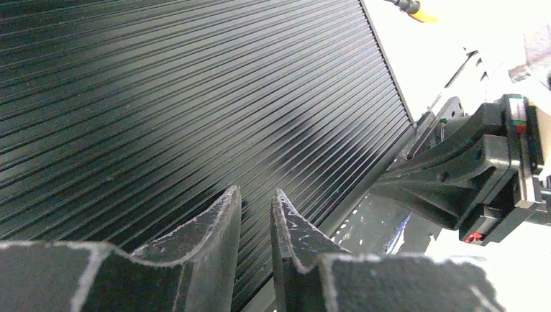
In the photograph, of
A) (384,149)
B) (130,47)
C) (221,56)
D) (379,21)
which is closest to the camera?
(130,47)

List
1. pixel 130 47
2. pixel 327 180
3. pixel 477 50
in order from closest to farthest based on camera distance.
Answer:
pixel 130 47
pixel 327 180
pixel 477 50

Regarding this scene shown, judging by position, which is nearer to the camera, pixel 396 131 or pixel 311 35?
pixel 311 35

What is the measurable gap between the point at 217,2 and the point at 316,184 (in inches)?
4.56

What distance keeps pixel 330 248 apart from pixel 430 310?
4.9 cm

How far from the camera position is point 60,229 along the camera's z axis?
10.7 centimetres

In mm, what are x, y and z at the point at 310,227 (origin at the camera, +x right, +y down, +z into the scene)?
(11, 22, 96)

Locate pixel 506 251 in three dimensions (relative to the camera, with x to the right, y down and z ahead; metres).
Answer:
(0.395, 0.163, 0.535)

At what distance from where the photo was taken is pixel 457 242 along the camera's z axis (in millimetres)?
428

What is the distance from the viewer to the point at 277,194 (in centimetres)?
13.9

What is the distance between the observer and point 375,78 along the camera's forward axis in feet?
0.813

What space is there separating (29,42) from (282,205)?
0.109 metres

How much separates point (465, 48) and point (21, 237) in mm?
679

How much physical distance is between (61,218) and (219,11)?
0.406 ft

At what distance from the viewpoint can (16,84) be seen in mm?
104

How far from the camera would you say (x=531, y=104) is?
0.660 feet

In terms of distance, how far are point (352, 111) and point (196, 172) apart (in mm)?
128

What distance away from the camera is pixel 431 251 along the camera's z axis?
38.1 centimetres

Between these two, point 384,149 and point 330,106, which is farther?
point 384,149

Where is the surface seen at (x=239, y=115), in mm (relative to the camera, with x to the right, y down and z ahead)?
(-19, -21, 161)

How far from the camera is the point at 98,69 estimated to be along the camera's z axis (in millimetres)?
122

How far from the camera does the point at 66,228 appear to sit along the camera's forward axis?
0.108 m

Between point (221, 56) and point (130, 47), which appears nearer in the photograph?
point (130, 47)
